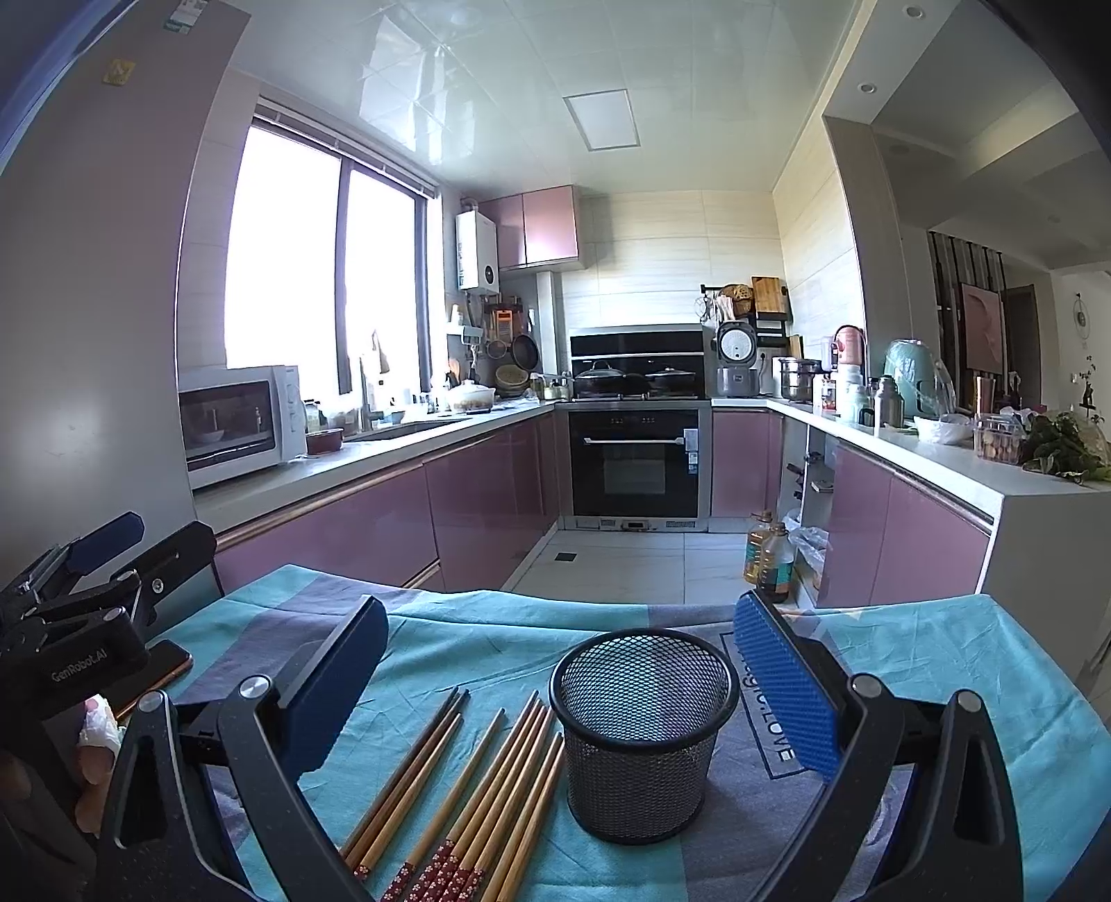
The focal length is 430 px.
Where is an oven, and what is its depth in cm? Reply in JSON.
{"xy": [638, 461], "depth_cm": 248.6}
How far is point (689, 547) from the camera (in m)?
2.284
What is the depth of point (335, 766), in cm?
21.3
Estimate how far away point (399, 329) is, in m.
2.196
